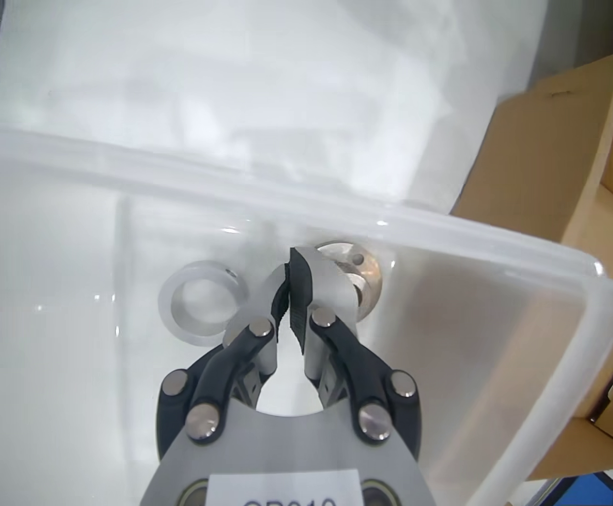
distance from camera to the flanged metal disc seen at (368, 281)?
Roughly 15 cm from the viewpoint.
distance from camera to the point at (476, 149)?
Roughly 14 cm from the viewpoint.
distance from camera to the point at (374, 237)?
Roughly 15 cm from the viewpoint.
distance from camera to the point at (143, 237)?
Roughly 14 cm from the viewpoint.
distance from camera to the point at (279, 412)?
Roughly 18 cm from the viewpoint.
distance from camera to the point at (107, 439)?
Roughly 17 cm from the viewpoint.
